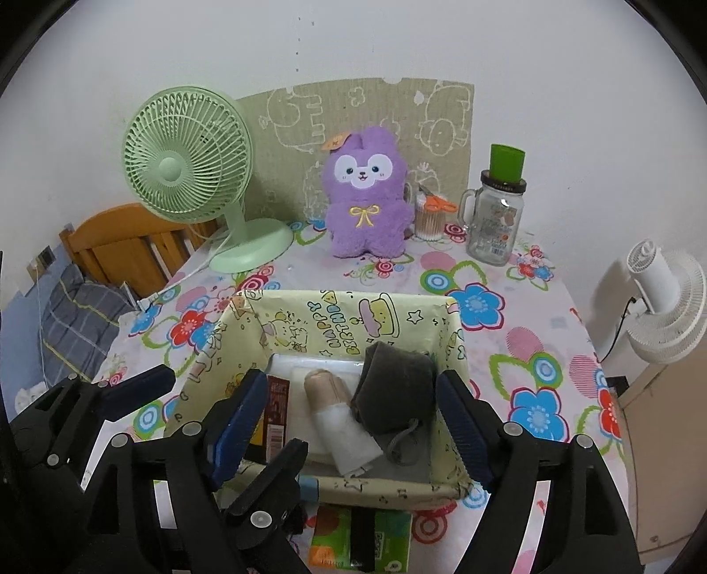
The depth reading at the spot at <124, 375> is 0.283 meters.
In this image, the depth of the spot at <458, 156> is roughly 0.412 meters.
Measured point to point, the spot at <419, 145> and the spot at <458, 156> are 0.074 meters apart.
